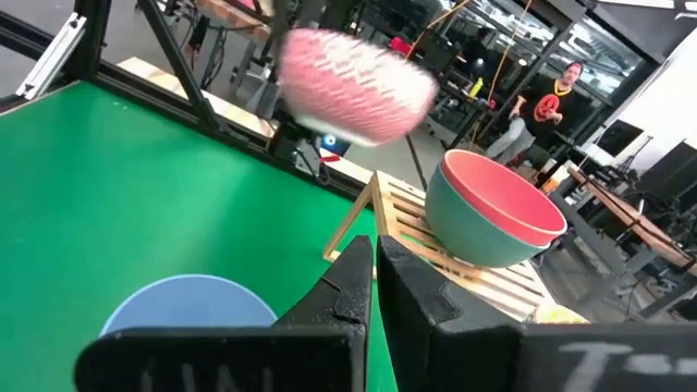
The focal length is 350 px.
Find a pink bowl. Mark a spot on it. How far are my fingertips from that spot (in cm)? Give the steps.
Where the fingertips would meet: at (381, 255), depth ≈ 10.9 cm
Pink bowl: at (497, 192), depth ≈ 45.9 cm
Ahead = object depth - fingertip depth = 45.9 - 10.9 = 35.0 cm
Right of the fingertips ≈ 18.5 cm
Down from the fingertips ≈ -2.3 cm
Straight-line distance = √(ahead² + right² + down²) = √(35.0² + 18.5² + (-2.3)²) = 39.7 cm
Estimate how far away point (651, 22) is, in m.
3.85
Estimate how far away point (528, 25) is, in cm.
407.7
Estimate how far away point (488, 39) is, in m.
4.22
